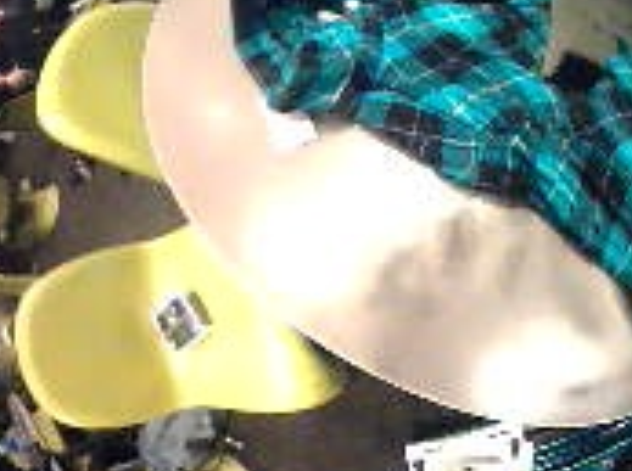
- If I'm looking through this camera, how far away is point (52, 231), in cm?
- 178.3 cm
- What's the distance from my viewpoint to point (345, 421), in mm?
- 917 mm
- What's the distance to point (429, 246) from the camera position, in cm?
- 20.1 cm
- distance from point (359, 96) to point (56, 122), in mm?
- 487 mm
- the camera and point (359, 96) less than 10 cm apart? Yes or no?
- no
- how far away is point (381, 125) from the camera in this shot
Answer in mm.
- 203 mm
